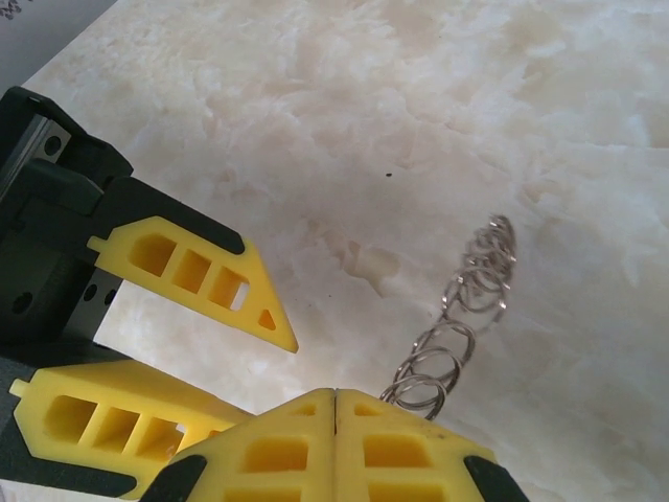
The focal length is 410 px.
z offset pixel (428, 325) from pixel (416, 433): 16.9 cm.
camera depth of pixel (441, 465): 6.2 cm.
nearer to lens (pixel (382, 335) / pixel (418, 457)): Pixel (418, 457).
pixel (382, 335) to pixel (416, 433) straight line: 17.6 cm.
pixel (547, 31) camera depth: 30.2 cm.
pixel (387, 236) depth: 27.1 cm.
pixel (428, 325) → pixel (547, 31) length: 24.0 cm.
